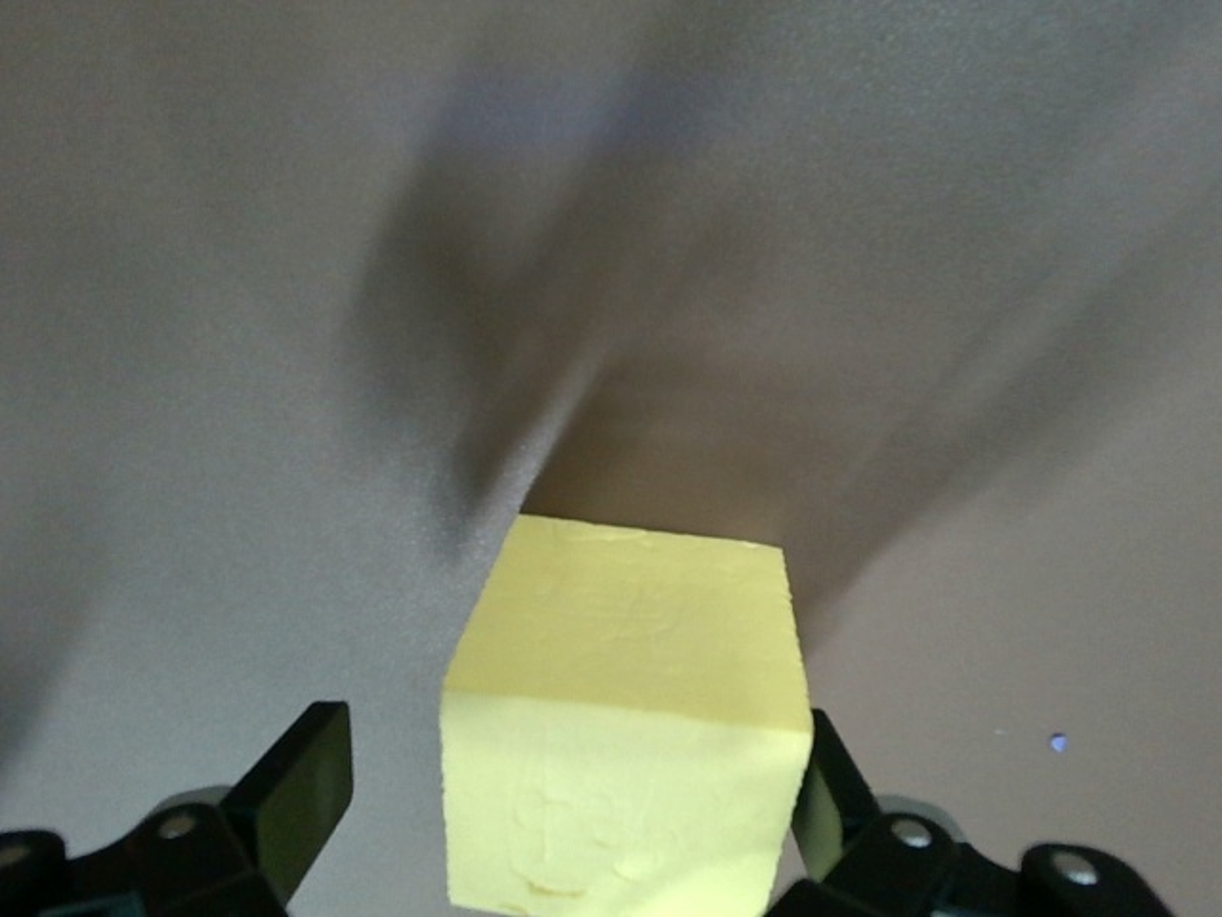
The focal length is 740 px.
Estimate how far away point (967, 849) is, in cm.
10.5
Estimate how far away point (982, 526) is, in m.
0.163
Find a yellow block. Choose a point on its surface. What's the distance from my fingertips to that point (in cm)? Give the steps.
Where the fingertips would meet: pixel (570, 746), depth ≈ 16.4 cm
Yellow block: pixel (625, 707), depth ≈ 12.0 cm
Ahead = object depth - fingertip depth = 12.0 - 16.4 = -4.4 cm
Right of the fingertips ≈ 1.2 cm
Down from the fingertips ≈ -2.3 cm
Total distance = √(ahead² + right² + down²) = √((-4.4)² + 1.2² + (-2.3)²) = 5.1 cm
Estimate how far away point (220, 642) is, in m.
0.202
